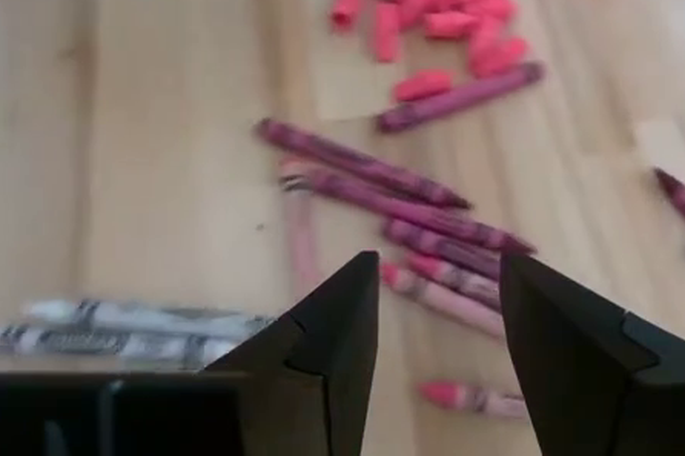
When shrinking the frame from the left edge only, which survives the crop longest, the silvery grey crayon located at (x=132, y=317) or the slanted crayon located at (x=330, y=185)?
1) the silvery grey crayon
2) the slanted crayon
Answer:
2) the slanted crayon
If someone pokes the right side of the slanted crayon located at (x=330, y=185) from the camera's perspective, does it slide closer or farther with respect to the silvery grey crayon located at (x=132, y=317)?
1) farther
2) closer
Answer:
2) closer
